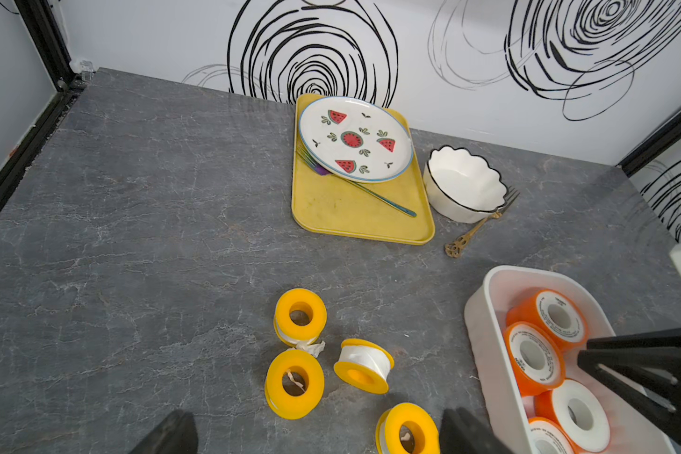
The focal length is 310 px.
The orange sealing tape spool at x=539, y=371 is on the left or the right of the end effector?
right
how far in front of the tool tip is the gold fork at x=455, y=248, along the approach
36.4 cm
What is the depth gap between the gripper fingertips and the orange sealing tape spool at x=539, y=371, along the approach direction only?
18.5 cm
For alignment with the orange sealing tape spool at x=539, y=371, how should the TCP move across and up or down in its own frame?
right: 24.4 cm / down: 18.2 cm
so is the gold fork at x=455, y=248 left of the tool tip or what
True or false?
false
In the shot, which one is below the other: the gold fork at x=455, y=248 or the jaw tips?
the jaw tips
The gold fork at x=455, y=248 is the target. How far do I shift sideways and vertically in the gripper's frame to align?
right: 21.3 cm / down: 13.3 cm
